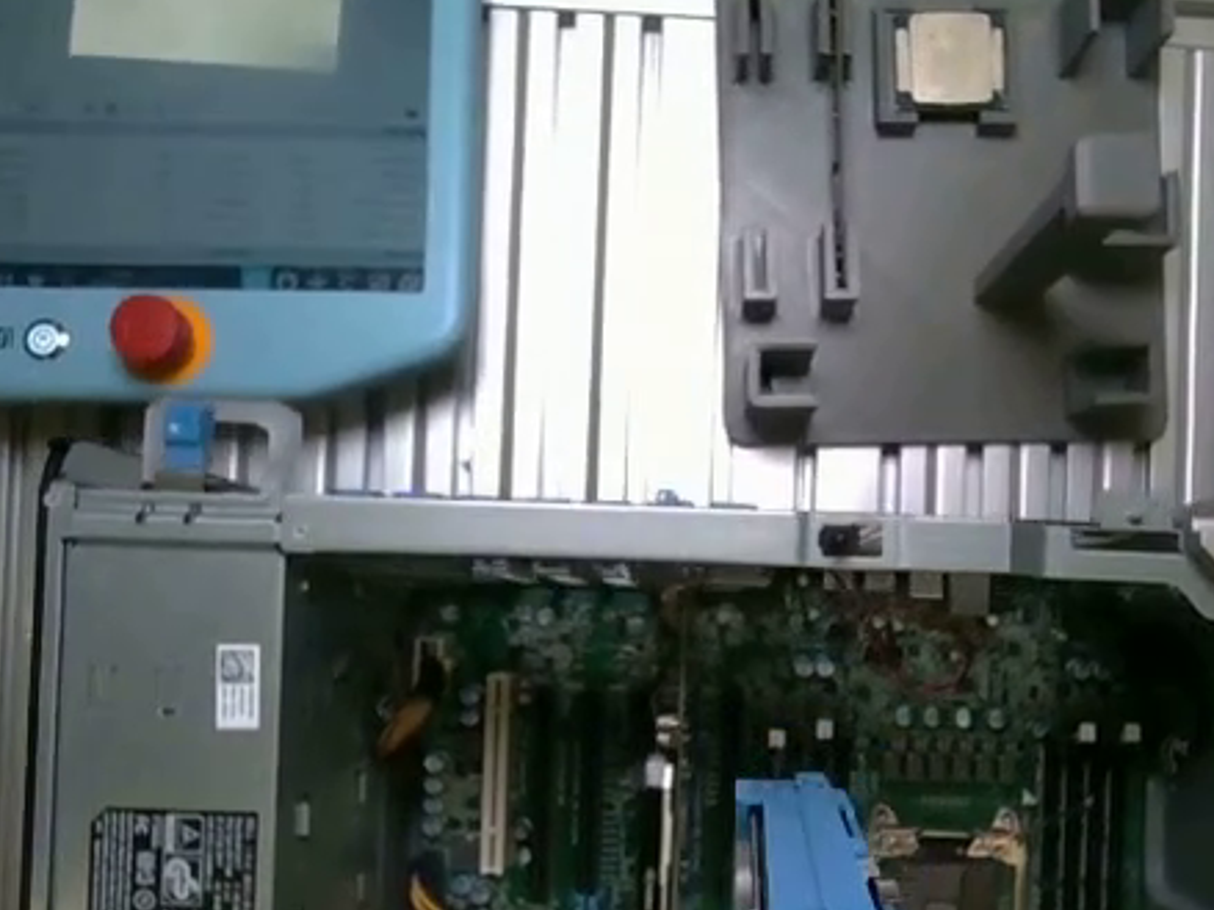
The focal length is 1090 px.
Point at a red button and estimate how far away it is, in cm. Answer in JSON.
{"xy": [147, 327], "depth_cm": 43.2}
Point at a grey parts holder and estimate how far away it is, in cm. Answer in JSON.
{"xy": [952, 203], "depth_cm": 50.3}
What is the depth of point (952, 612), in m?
0.486
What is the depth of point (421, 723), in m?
0.414
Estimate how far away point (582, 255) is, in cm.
50.1
